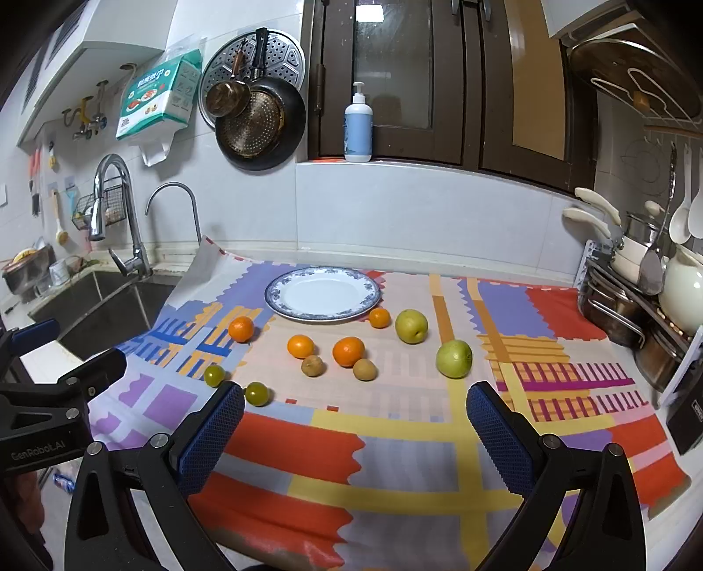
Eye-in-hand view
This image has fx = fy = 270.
the orange located at (347, 349) grasp width - 41mm
the orange located at (347, 349)/the blue-and-white plate closer to camera - the orange
closer to viewer the colourful cloth vs the soap bottle - the colourful cloth
the colourful cloth located at (350, 475) distance from the orange located at (347, 349) - 155mm
